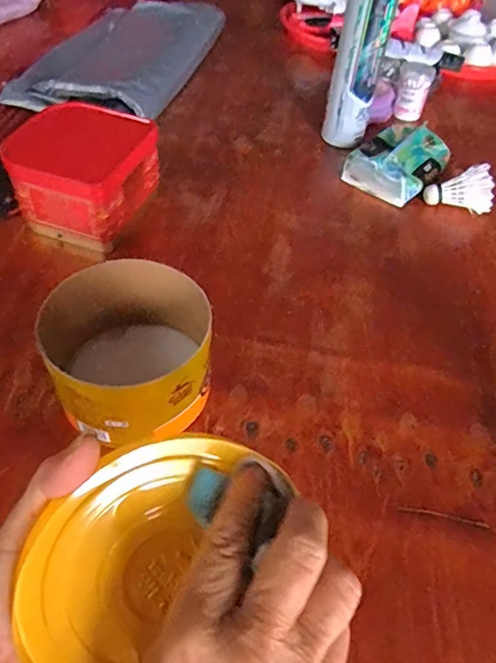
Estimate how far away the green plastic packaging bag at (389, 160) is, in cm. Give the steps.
Edges: (359, 190), (430, 129)
Real size ≈ 13.3 cm
Apparent size = √((430 − 359)² + (190 − 129)²) = 94 px
Focal length ≈ 520 px
Distance from the camera = focal length × real size / apparent size = 520 × 13.3 / 94 = 73.6 cm
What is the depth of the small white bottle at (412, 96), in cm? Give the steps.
Edges: (419, 63), (404, 122)
Real size ≈ 10.0 cm
Apparent size = √((419 − 404)² + (122 − 63)²) = 61 px
Distance from the camera = focal length × real size / apparent size = 520 × 10.0 / 61 = 85.2 cm
